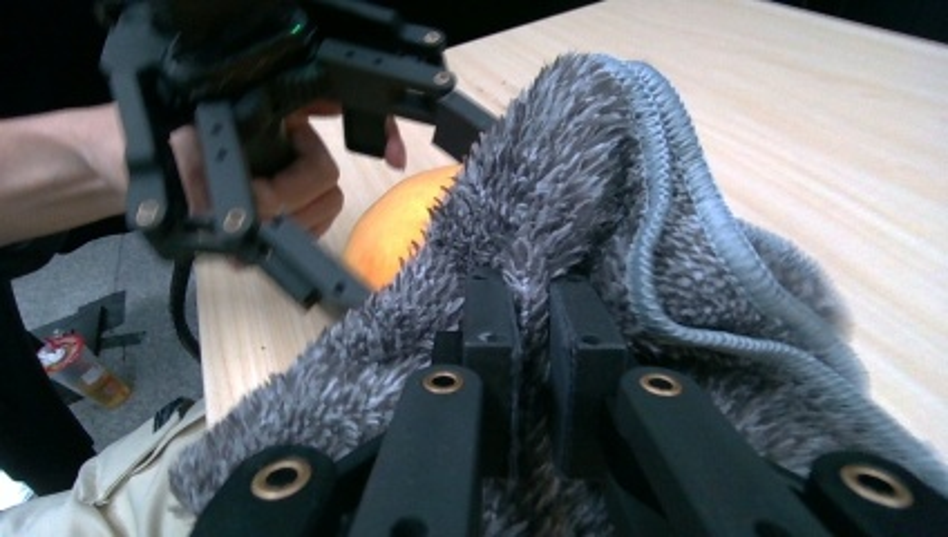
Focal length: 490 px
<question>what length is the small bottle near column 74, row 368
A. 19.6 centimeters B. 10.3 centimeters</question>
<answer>A</answer>
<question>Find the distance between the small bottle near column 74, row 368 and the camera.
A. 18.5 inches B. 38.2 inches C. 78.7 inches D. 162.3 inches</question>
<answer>B</answer>
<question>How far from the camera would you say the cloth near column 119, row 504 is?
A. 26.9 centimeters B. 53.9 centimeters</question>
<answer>A</answer>
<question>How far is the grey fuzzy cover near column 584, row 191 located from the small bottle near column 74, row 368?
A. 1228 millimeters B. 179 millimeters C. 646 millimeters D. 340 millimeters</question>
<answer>A</answer>
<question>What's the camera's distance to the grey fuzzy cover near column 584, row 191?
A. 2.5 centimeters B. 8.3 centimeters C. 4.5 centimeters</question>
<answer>B</answer>
